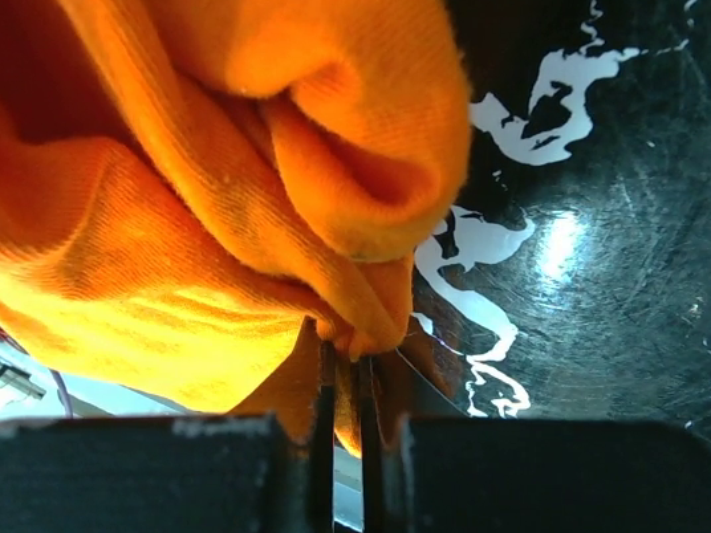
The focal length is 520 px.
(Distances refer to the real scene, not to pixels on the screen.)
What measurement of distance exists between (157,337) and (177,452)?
0.151 m

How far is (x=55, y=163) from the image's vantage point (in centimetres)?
9.2

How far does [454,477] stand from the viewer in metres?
0.036

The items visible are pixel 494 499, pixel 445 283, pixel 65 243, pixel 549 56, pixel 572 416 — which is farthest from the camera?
pixel 572 416

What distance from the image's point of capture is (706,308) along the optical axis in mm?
91

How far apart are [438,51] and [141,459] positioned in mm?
55

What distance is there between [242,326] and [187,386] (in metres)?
0.082

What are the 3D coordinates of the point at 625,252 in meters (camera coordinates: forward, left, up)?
(0.088, -0.046, 0.002)

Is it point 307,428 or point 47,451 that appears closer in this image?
point 47,451

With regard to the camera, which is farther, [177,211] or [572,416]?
[572,416]

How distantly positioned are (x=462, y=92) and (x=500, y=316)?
66mm

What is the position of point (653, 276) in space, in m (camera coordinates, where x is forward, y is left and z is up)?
(0.090, -0.052, -0.002)

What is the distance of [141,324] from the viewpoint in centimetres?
16.7

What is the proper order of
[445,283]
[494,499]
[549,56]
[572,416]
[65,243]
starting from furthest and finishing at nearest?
[572,416], [445,283], [65,243], [549,56], [494,499]

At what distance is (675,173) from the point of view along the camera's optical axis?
0.235ft

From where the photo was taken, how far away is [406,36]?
2.42 inches

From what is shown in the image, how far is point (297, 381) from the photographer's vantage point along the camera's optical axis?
9.4cm

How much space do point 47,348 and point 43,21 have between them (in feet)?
0.605

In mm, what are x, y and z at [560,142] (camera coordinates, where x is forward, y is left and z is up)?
(75, -30, 18)

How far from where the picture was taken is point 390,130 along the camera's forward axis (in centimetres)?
6.9

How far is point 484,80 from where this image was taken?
0.236 ft

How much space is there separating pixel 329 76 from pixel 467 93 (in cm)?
1.9

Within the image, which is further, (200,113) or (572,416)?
(572,416)
